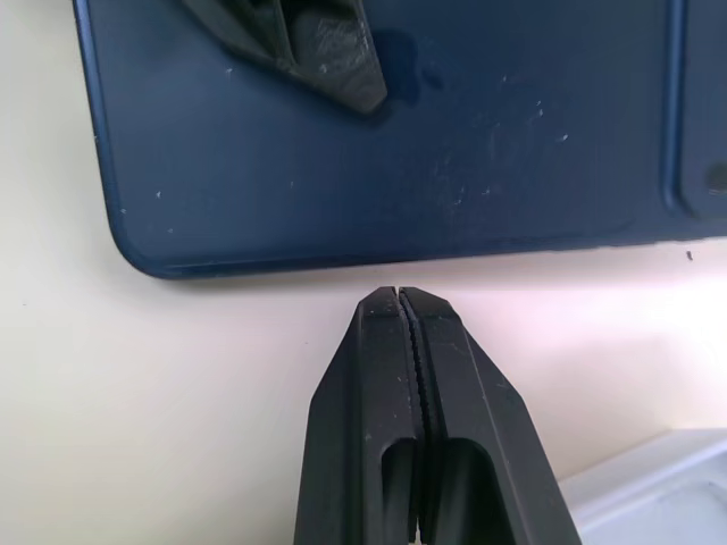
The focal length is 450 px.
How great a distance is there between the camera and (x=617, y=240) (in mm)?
108

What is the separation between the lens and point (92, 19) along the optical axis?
0.088m

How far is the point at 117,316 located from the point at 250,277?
0.095 ft

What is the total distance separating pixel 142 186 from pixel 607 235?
105 millimetres

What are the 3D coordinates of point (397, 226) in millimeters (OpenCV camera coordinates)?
(9, -10, 97)

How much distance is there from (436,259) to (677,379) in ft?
0.242

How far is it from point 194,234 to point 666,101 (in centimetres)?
11.2

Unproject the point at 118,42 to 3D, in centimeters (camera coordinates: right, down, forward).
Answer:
(-4.8, -4.6, 8.9)

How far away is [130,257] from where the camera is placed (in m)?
0.093

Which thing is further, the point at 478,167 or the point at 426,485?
the point at 478,167

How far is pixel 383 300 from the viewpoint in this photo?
0.084 meters

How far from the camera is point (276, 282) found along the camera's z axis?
0.097m

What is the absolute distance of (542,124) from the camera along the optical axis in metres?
0.103

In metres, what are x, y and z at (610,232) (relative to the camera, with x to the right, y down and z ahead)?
(0.061, -0.010, 0.106)

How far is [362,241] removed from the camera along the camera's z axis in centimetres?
9.7

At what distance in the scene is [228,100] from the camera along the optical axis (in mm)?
93

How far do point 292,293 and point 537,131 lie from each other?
0.220 feet

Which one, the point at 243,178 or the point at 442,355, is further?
the point at 243,178

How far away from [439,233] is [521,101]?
0.037 meters

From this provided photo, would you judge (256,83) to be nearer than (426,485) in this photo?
No

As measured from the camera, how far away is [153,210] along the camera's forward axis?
3.64 inches
